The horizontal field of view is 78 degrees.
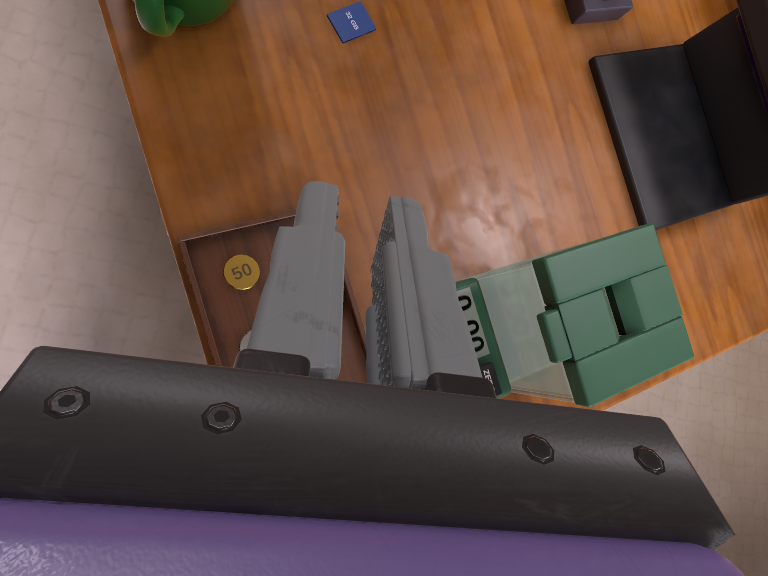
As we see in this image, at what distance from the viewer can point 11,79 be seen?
3.169ft

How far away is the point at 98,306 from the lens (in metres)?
0.973

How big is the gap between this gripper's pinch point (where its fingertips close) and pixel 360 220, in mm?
202

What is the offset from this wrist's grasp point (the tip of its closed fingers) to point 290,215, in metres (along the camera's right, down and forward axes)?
(-0.055, -0.030, 0.170)

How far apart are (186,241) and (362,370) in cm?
14.5

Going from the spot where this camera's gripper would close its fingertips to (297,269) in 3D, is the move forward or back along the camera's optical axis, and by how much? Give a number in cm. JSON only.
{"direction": "back", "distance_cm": 4.9}

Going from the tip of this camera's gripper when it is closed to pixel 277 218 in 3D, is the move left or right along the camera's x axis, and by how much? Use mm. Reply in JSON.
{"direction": "left", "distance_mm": 63}

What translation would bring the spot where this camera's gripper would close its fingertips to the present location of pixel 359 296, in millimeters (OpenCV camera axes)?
(-9, 25, 193)

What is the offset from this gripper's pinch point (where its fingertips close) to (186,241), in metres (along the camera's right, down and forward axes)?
(-0.117, -0.010, 0.149)

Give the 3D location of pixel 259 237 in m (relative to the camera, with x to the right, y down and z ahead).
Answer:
(-0.085, -0.034, 0.322)

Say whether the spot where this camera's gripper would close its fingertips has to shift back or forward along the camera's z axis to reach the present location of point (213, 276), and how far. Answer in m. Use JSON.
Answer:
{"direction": "forward", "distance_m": 0.157}

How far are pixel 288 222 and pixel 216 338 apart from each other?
0.092m

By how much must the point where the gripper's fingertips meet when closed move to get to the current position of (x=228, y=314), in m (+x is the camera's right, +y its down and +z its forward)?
(-0.093, 0.036, 0.158)

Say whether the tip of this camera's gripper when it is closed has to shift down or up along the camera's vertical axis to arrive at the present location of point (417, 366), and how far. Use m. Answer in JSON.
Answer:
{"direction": "down", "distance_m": 0.034}

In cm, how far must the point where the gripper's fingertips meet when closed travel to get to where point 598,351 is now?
19.7

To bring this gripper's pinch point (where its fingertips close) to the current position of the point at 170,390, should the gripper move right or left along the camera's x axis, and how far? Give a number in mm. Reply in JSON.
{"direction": "left", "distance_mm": 18}

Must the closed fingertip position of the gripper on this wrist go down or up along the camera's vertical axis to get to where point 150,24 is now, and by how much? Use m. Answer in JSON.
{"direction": "up", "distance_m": 0.127}

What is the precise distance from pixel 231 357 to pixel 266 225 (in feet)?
0.300

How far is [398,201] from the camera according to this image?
14.2 cm

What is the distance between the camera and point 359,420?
6.4cm
